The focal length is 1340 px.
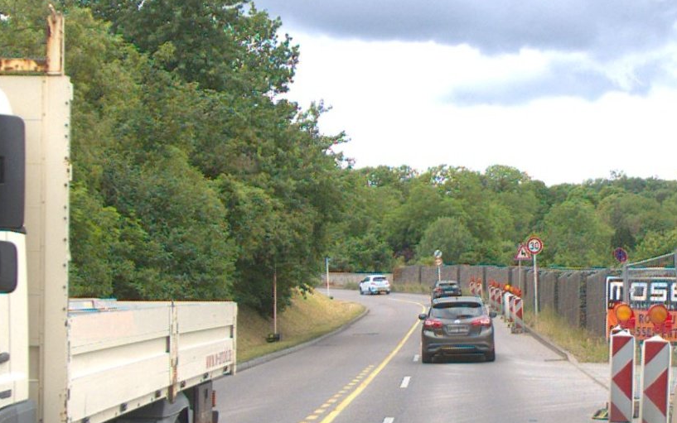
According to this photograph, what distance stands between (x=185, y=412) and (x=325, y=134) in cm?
3972

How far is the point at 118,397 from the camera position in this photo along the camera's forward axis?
7.30 metres

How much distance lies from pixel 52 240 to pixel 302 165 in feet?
130

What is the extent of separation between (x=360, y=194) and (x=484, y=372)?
22.9m

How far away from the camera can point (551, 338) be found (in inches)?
1552

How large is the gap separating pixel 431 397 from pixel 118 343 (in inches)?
582

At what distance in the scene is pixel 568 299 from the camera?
1708 inches

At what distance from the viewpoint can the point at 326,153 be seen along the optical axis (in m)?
49.0

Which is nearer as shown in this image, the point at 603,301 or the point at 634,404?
the point at 634,404

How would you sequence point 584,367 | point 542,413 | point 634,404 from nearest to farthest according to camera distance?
point 634,404
point 542,413
point 584,367

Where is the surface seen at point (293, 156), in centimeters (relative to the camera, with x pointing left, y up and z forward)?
(149, 175, 4581)

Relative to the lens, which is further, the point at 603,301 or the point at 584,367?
the point at 603,301

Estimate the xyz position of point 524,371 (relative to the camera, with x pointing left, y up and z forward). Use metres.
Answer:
(-3.94, -3.22, 27.99)

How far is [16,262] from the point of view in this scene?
5.67 metres

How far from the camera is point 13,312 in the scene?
6.16 meters

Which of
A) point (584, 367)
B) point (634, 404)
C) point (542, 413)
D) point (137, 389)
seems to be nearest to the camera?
point (137, 389)

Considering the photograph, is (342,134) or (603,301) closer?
(603,301)

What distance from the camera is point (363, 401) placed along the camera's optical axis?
823 inches

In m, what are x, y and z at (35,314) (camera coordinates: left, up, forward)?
(1.43, -0.47, 6.44)

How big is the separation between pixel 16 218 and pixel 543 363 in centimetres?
2566

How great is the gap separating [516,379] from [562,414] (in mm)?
7100

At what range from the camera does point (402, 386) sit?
24347 mm

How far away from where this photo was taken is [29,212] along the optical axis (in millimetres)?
6896
